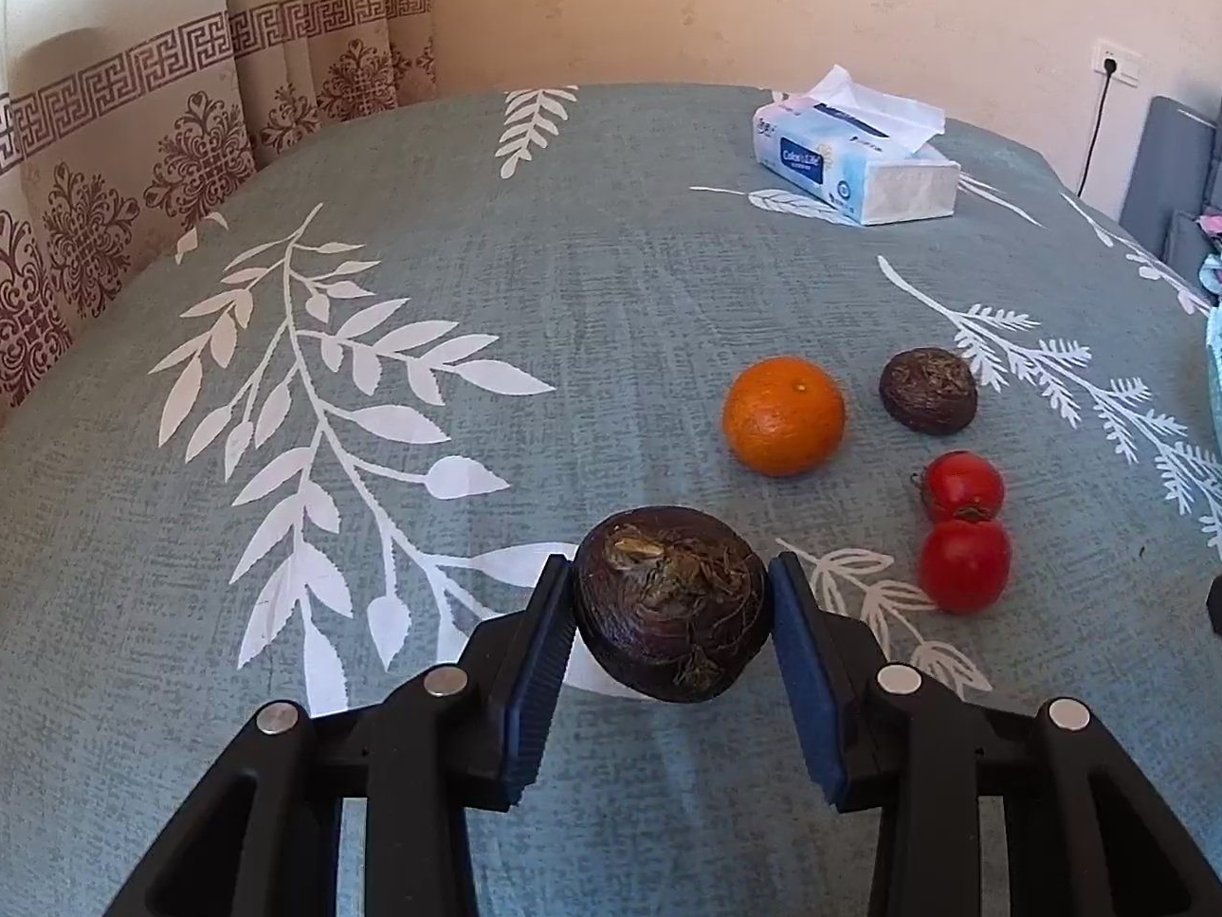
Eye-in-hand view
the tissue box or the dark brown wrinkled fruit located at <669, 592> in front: the dark brown wrinkled fruit
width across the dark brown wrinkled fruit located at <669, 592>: 3.9 centimeters
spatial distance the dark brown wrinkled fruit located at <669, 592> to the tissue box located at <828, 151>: 31.7 centimeters
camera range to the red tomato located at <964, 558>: 14.6 centimeters
